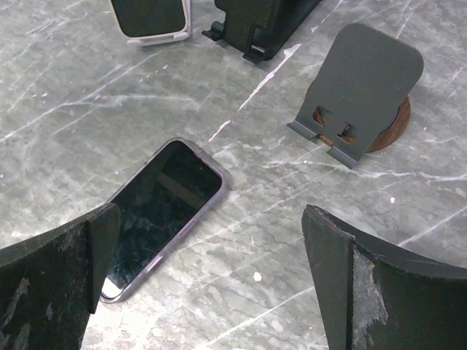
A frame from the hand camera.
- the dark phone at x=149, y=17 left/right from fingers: 7.1 cm to the left
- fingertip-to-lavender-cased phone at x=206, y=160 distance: 14.7 cm
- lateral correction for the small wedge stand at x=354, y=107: right
